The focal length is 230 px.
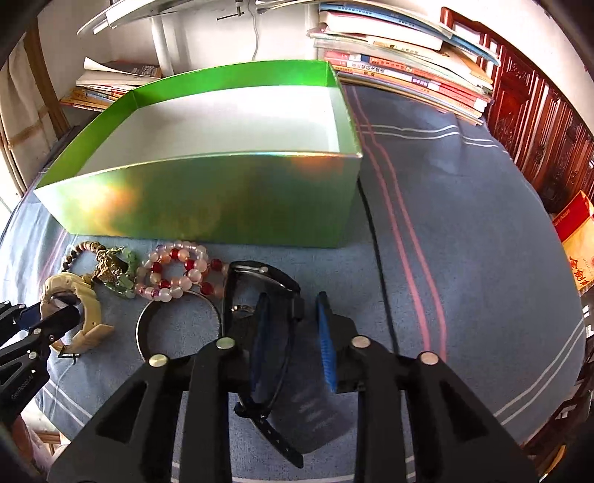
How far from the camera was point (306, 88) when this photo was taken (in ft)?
0.748

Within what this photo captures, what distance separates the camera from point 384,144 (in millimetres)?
213

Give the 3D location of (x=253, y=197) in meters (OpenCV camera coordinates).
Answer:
(-0.020, -0.022, 0.111)

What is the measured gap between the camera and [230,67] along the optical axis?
20.2 centimetres

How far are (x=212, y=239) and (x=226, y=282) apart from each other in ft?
0.113

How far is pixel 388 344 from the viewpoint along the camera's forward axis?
11.2 centimetres

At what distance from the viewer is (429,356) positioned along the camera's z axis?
0.062 meters

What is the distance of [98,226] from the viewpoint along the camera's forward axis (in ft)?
0.464

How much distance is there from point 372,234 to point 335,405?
11.2cm

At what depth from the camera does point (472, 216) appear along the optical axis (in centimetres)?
16.2

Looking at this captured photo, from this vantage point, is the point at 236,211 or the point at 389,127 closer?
the point at 236,211

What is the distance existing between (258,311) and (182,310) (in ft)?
0.197

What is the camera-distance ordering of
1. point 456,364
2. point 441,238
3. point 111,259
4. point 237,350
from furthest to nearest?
point 441,238
point 111,259
point 456,364
point 237,350

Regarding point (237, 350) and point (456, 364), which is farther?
point (456, 364)

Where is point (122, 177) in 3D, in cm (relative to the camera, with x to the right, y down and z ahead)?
(-9.5, -3.6, 9.7)

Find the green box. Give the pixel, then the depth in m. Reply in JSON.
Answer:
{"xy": [208, 201], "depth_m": 0.114}

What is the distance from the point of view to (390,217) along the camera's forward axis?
0.162 meters

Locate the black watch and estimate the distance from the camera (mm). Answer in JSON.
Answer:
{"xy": [267, 273], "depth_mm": 129}

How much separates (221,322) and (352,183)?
103 mm
